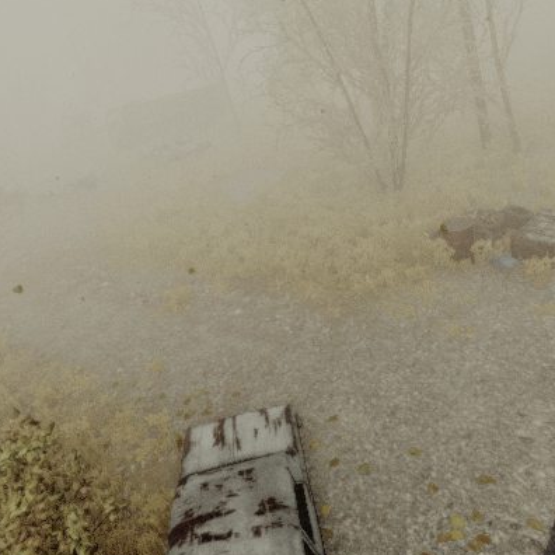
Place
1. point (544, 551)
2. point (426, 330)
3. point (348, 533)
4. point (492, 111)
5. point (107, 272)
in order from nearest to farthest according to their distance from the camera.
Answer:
point (544, 551)
point (348, 533)
point (426, 330)
point (107, 272)
point (492, 111)

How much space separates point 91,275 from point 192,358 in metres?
6.25

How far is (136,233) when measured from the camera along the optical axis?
15.0 m

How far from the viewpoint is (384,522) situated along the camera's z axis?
5.84m

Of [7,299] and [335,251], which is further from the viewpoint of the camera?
[7,299]

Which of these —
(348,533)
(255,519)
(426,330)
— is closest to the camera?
(255,519)

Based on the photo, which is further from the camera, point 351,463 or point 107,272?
point 107,272

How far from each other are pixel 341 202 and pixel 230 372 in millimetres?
6345

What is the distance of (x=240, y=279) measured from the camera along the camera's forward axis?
37.8ft

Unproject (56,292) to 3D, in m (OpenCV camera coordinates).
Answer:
(-6.76, 0.41, 13.37)

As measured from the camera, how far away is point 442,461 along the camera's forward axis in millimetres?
6288

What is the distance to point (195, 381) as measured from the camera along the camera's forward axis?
8785 mm

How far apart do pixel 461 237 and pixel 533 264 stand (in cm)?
130

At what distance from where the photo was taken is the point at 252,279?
11376 mm

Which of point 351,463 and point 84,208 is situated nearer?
point 351,463

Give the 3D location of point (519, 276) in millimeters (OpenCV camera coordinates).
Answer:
(4492, -86, 8895)

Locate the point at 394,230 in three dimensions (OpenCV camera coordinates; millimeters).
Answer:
(2743, -1181, 10881)

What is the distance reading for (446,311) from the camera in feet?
28.1

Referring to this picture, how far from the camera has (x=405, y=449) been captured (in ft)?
21.4

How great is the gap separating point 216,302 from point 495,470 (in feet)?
21.6

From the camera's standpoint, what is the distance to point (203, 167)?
19.7 meters

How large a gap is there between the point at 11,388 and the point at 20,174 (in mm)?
25495
